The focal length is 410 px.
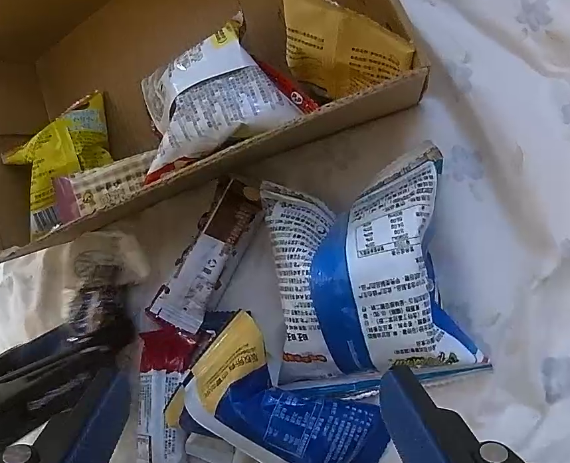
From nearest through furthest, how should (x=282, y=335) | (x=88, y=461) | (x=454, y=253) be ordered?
1. (x=88, y=461)
2. (x=454, y=253)
3. (x=282, y=335)

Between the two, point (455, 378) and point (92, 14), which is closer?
point (455, 378)

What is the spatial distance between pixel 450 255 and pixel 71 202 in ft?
0.741

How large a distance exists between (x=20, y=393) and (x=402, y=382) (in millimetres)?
151

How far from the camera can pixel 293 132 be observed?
169 mm

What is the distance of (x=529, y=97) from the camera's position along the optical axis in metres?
0.181

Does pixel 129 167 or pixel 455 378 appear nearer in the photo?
pixel 455 378

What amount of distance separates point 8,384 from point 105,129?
196mm

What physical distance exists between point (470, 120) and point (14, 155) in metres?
0.293

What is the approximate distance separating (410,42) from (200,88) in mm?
110

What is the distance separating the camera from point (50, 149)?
0.780 feet

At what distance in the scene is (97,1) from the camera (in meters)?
0.262

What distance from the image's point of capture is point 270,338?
0.216 m

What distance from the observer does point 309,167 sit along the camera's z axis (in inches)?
9.07

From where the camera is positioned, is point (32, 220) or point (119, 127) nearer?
point (32, 220)

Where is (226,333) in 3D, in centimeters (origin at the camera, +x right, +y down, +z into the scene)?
(-2.9, 4.9, 19.4)

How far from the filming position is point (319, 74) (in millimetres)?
186

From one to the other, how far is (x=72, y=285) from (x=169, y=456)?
0.161m

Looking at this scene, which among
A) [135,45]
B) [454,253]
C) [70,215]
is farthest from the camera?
[135,45]

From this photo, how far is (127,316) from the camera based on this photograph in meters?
0.258

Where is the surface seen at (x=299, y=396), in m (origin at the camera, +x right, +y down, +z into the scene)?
(0.007, 0.074, 0.172)

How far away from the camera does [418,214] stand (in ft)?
0.512

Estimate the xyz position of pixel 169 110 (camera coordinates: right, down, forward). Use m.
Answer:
(-0.062, -0.067, 0.211)
